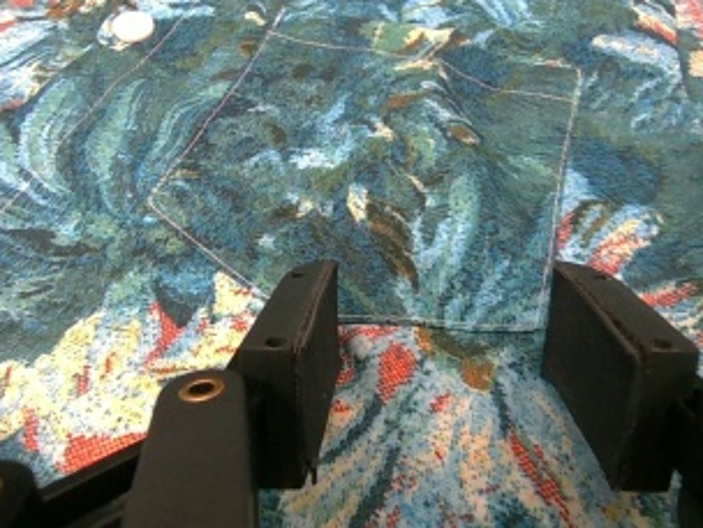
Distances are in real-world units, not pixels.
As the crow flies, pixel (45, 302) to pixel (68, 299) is 7 millimetres.
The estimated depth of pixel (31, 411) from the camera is 141 millimetres.
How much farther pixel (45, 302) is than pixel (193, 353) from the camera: 29 millimetres.
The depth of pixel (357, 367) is 117 millimetres.
